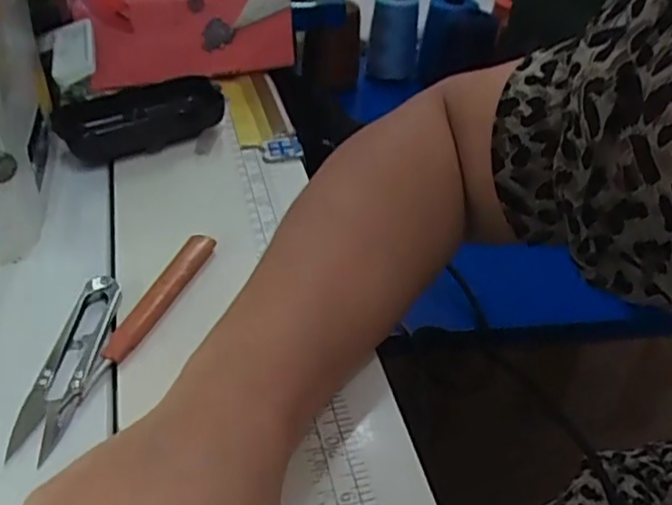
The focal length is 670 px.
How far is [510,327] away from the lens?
562 mm

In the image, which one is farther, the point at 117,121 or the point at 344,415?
the point at 117,121

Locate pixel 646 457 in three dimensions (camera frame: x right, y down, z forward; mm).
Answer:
(215, 142, 463)

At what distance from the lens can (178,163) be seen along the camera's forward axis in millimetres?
455

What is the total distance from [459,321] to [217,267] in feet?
0.805

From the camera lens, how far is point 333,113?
3.114 ft

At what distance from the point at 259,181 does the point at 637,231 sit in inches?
9.13

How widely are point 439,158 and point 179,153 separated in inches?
7.88

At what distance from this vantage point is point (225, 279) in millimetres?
364

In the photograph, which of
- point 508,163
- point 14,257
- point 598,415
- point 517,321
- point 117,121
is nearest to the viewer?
point 508,163

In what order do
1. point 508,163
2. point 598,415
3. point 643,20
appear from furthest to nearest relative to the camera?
point 598,415 > point 508,163 > point 643,20

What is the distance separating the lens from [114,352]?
31.2 cm

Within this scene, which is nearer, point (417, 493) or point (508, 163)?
point (417, 493)

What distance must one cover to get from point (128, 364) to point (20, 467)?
0.204ft

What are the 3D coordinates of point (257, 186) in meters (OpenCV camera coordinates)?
(-0.051, -0.042, 0.429)

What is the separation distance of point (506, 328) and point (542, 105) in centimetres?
29.0

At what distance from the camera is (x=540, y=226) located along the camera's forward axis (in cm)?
32.8

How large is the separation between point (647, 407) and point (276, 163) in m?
0.451

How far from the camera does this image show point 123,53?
0.540 m

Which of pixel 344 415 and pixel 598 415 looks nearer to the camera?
pixel 344 415

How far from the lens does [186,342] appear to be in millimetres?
336

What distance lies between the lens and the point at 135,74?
1.895 feet

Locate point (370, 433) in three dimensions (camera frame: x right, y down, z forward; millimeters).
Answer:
(15, 78, 287)
